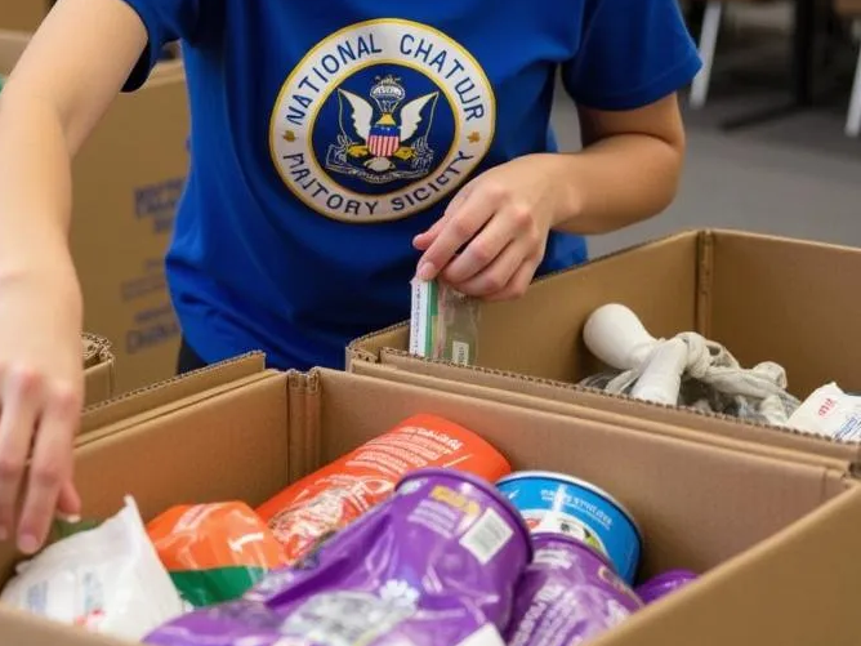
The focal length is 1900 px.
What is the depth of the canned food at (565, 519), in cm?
101.0
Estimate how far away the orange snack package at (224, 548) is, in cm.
97.6
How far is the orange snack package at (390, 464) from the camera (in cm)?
105.1
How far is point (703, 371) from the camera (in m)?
1.330
